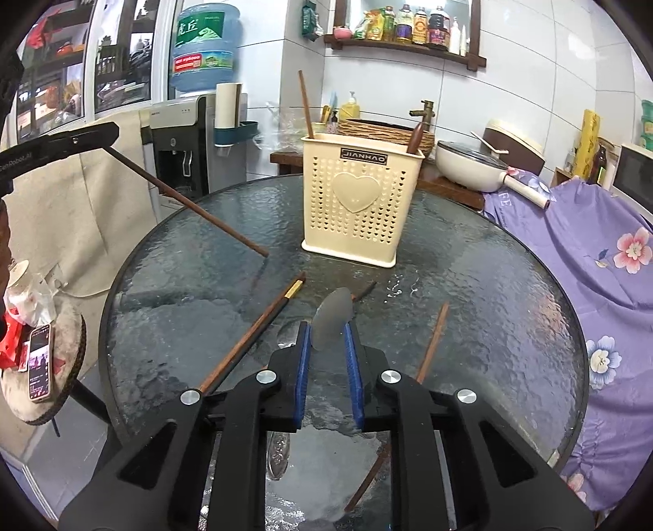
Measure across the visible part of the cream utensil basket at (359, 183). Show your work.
Actual size ≈ 13.1 cm
Opposite edges: (303, 186), (408, 209)
Size in the image = √((408 - 303)² + (209 - 186)²) = 107 px
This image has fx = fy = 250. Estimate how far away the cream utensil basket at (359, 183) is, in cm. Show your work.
Depth = focal length · actual size / size in the image = 250 · 13.1 / 107 = 30.6 cm
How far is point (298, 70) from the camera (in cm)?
83.5
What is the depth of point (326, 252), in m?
0.350
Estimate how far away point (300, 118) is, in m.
0.887
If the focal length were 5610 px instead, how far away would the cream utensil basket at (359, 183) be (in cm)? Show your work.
Depth = focal length · actual size / size in the image = 5610 · 13.1 / 107 = 686.8 cm
